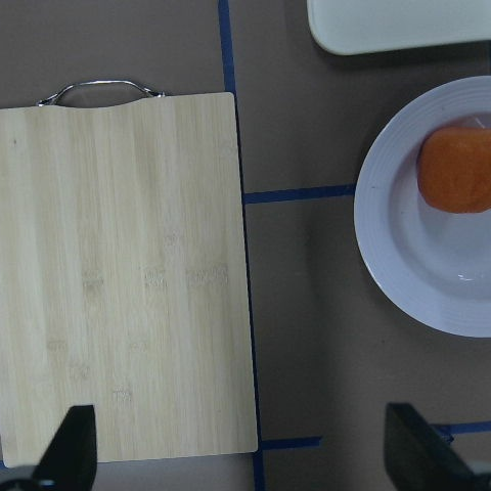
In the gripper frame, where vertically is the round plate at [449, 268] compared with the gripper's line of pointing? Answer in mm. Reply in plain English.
A correction of 9 millimeters up.
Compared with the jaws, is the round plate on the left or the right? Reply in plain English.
From what I can see, right.
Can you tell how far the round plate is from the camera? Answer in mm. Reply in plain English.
That's 430 millimeters.
